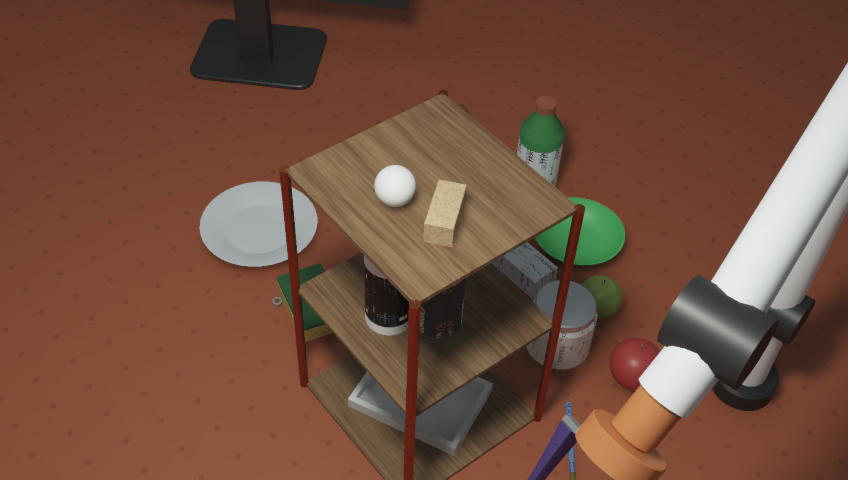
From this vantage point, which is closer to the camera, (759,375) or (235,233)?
(759,375)

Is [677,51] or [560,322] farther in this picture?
[677,51]

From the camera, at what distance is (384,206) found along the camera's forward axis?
1.090 meters

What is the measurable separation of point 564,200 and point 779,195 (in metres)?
0.268

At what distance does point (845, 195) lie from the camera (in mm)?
1150

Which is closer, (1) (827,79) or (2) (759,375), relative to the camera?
(2) (759,375)

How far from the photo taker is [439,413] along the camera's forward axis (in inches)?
54.45

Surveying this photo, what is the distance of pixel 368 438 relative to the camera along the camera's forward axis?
1.358 m

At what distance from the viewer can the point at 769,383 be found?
1.400m

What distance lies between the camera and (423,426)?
4.491 feet

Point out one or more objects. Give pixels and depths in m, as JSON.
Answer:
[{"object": "jar", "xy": [572, 325], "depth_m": 1.378}, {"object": "plate", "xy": [255, 224], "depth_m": 1.606}]

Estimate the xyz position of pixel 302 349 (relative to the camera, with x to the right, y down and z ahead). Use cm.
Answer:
(-15.6, 14.0, 135.1)

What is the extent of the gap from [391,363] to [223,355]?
13.56 inches

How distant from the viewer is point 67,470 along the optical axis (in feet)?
4.330

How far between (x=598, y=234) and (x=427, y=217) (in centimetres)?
63.0

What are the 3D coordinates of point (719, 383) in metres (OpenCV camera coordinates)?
(0.394, 0.191, 1.404)

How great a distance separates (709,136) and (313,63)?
697 mm

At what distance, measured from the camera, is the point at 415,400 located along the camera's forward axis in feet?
3.670
